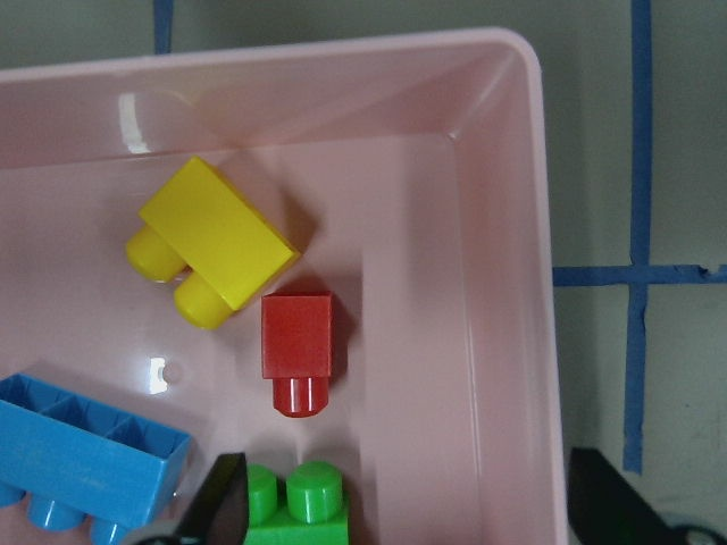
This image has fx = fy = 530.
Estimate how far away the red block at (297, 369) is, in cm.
25.0
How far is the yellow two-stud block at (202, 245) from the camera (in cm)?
24.2
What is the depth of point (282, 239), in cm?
24.4
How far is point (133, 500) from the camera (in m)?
0.239
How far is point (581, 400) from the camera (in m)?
0.272
